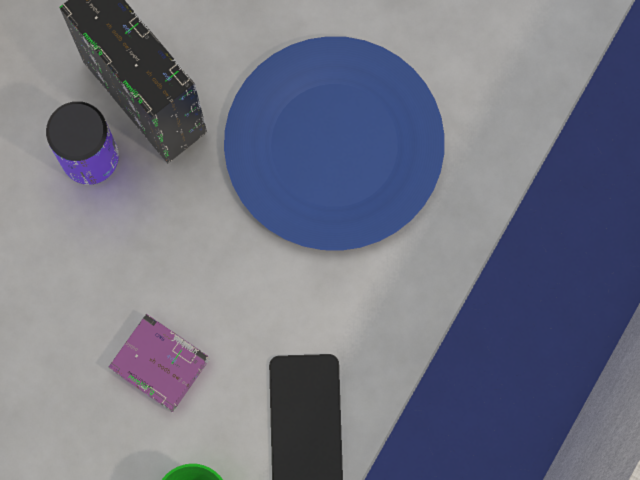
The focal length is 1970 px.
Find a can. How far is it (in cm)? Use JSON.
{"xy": [82, 142], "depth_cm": 211.0}
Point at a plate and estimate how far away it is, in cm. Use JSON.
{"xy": [334, 143], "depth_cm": 223.0}
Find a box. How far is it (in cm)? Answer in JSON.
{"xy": [137, 73], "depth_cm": 203.9}
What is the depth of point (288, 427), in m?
2.163
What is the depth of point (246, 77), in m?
2.250
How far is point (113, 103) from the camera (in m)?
2.245
